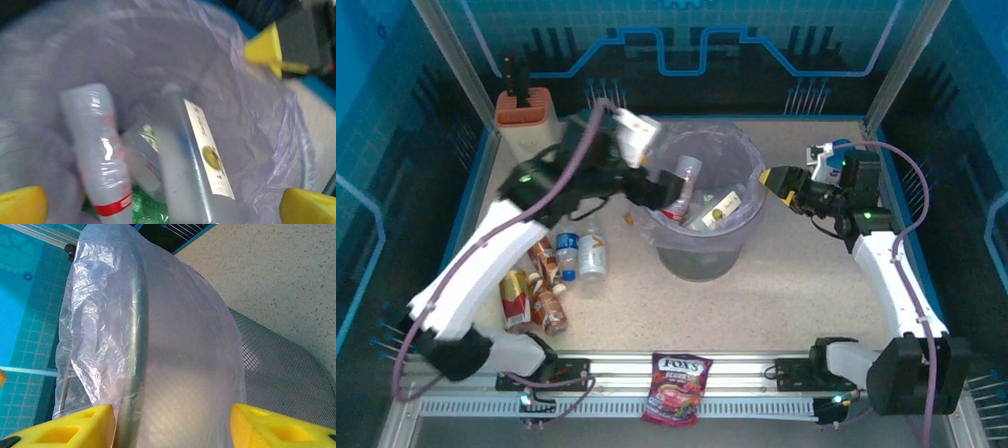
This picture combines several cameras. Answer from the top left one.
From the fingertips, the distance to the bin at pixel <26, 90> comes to 6.0 inches.
